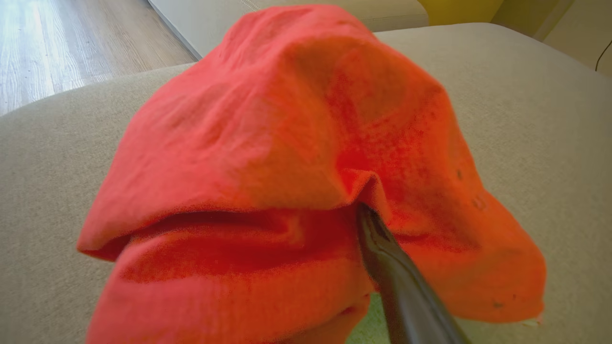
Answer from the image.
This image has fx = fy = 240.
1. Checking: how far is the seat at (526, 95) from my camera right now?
About 309 millimeters
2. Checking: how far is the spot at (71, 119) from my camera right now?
About 209 millimeters
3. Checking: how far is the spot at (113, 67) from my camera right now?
About 849 millimeters
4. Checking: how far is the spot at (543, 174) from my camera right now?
About 212 millimeters
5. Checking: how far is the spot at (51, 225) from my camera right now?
About 150 millimeters
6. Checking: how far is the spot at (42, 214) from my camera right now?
About 155 millimeters
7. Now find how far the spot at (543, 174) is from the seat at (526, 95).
About 162 millimeters
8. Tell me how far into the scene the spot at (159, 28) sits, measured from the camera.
About 1063 millimeters
